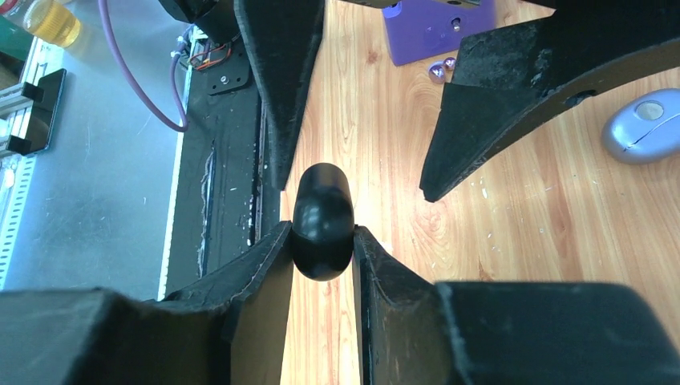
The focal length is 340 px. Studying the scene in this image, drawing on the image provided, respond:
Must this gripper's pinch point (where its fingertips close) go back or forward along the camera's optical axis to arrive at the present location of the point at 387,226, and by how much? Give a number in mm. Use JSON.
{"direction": "forward", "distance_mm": 184}

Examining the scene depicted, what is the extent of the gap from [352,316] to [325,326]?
0.029 metres

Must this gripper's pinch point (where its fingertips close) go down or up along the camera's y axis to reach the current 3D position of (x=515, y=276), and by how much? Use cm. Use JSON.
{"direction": "down", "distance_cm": 5.3}

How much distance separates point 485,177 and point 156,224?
0.398m

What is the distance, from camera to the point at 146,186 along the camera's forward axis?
1.556 ft

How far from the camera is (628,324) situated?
31mm

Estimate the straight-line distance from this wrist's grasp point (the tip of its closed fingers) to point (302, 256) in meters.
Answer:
0.025

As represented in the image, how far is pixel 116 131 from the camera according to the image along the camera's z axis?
1.755 feet

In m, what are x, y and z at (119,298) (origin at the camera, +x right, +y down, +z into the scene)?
(-0.023, 0.011, 0.036)

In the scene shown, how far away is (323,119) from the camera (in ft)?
1.297

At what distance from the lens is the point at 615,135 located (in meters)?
0.261

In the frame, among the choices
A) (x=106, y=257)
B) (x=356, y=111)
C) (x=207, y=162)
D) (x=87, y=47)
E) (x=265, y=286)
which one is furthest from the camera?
(x=87, y=47)

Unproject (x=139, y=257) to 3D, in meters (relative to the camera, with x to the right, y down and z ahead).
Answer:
(-0.256, 0.087, 0.444)

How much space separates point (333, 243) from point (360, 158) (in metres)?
0.248

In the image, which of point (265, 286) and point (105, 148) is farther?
point (105, 148)

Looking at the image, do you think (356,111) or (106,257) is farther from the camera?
(106,257)

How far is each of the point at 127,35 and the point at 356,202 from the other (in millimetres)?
543

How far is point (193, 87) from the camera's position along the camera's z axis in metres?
0.492

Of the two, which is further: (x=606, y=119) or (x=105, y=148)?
(x=105, y=148)

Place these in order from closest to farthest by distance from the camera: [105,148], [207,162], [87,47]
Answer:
[207,162]
[105,148]
[87,47]

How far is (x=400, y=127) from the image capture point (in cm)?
35.6

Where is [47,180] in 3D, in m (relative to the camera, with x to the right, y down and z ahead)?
(-0.486, -0.016, 0.572)

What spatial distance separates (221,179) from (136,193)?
0.479 ft

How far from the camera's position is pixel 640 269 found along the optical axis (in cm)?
25.2

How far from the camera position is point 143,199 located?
18.50 inches

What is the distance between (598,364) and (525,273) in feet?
0.944

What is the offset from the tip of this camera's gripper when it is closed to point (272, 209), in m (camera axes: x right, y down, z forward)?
(-0.067, 0.004, 0.244)
